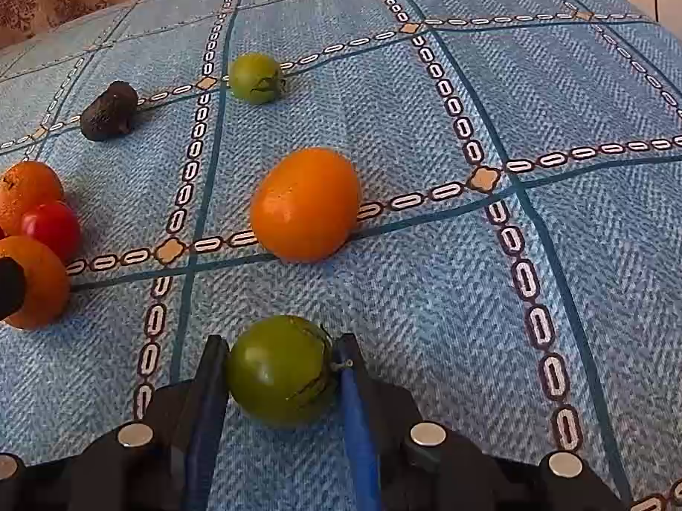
Operator: What's the depth to the orange fruit at (304, 209)? Report lengths in metres. A rough figure will do.
Robot: I'd say 0.14 m.
Operator: Is the blue checked bedspread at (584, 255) nearer the camera than the round green tomato at (254, 78), or is it the reverse?
Robot: The blue checked bedspread, I think.
Operator: Quick check: width of the orange fruit at (304, 209)? Report lengths in metres. A rough figure will do.
Robot: 0.03 m or so.
